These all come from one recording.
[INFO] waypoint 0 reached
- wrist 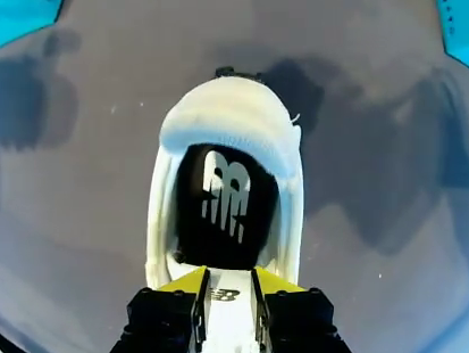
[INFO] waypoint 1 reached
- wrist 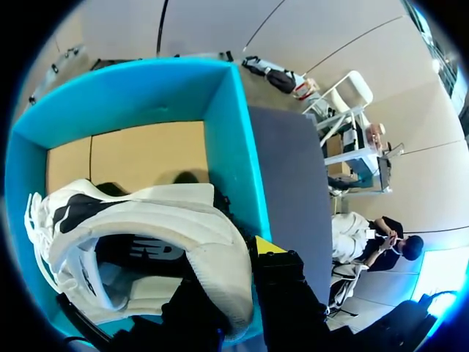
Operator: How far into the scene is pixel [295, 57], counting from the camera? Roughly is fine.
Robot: About 121 cm
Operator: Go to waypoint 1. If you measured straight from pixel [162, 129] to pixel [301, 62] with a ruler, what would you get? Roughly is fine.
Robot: About 183 cm
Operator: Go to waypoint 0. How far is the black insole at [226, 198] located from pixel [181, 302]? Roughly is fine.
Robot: About 8 cm
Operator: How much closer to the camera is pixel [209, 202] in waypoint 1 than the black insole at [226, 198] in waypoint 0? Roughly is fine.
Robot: 3 cm
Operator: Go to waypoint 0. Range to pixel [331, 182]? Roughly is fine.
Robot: About 19 cm
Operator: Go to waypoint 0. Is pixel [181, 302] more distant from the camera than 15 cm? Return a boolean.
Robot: False
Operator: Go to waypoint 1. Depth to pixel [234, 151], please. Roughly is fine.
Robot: About 15 cm
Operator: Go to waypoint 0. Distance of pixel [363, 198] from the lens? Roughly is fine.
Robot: About 19 cm
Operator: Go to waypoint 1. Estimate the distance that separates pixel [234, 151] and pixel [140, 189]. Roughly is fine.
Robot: About 16 cm
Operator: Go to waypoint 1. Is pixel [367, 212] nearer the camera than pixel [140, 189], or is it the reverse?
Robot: Pixel [140, 189]
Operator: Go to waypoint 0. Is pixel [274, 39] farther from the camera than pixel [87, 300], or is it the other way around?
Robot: Pixel [87, 300]
